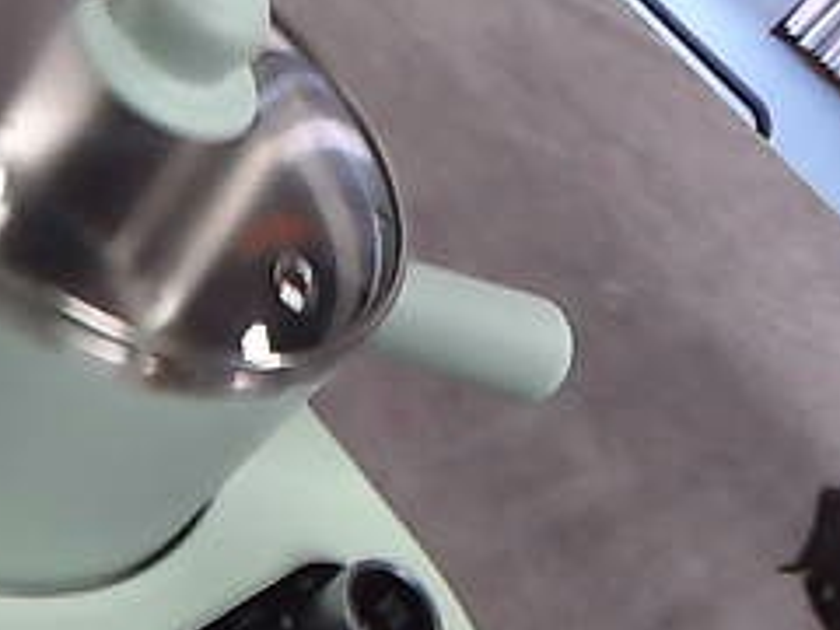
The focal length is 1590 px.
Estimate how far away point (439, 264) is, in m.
0.690
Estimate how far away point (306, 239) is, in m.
0.375
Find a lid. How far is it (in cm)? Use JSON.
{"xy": [71, 89], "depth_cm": 35.9}
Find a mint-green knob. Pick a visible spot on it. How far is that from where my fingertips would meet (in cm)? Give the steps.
Where the fingertips would meet: at (263, 540), depth ≈ 12.3 cm
Mint-green knob: at (173, 36), depth ≈ 36.0 cm
Ahead = object depth − fingertip depth = 36.0 − 12.3 = 23.7 cm
Right of the fingertips ≈ -1.8 cm
Down from the fingertips ≈ -5.7 cm
Total distance = √(ahead² + right² + down²) = √(23.7² + (-1.8)² + (-5.7)²) = 24.4 cm
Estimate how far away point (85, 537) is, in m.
0.370
